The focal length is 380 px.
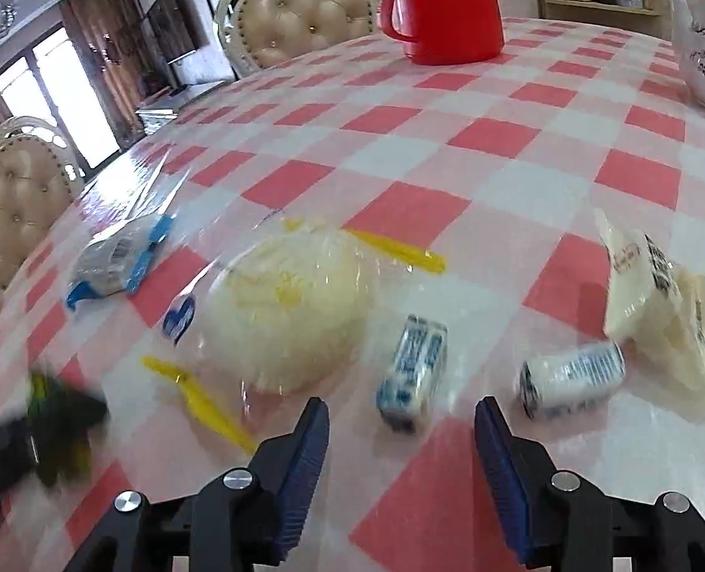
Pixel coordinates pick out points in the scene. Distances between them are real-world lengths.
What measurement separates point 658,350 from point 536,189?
0.419ft

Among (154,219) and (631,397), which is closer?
(631,397)

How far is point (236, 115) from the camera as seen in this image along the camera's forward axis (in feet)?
1.59

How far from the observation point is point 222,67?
8.468 ft

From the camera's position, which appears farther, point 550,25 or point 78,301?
point 550,25

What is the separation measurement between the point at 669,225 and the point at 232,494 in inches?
9.02

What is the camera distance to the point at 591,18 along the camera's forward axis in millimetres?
736

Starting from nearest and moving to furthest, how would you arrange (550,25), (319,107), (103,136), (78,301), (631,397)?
(631,397) < (78,301) < (319,107) < (550,25) < (103,136)

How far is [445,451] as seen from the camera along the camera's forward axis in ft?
0.38

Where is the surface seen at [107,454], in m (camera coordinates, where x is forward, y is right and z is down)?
(0.153, -0.129, 0.082)

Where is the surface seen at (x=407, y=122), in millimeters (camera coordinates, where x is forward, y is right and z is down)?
(305, 44, -141)

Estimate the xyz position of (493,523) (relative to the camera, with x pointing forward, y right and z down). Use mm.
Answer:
(95, 42, 73)

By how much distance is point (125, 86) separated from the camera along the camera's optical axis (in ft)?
12.36

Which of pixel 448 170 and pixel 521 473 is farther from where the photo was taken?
pixel 448 170

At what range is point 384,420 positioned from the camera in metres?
0.13

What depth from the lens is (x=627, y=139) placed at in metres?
0.22

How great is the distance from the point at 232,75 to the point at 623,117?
2.98 meters

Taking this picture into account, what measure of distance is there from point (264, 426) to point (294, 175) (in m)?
0.20

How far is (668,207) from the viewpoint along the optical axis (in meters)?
0.16

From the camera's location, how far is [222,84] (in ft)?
8.56

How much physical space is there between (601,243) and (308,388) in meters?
0.15

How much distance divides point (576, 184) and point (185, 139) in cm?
49.6

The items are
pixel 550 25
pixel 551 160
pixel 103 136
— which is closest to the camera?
pixel 551 160
